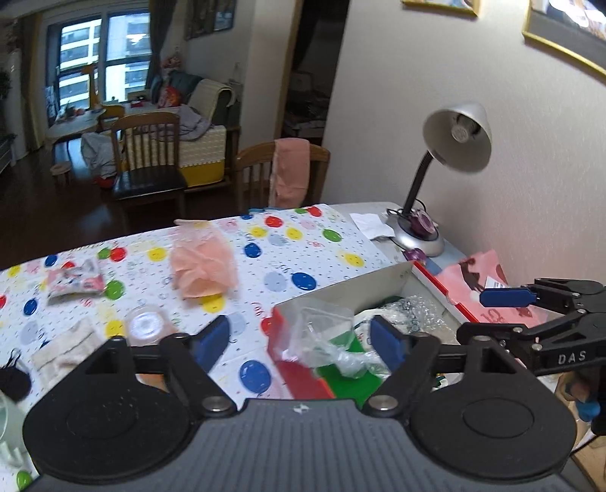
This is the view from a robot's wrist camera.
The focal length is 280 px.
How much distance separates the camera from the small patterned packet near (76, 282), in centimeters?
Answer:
About 38.1 cm from the camera.
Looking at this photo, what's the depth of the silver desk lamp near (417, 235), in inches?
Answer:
Roughly 27.2 in.
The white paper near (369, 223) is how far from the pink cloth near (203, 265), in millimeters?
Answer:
I get 477 mm.
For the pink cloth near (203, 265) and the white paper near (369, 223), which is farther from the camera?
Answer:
Farther: the white paper
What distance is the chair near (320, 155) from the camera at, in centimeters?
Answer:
The chair near (320, 155) sits about 117.8 cm away.
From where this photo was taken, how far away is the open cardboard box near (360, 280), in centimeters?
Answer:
Looks like 42.2 cm.
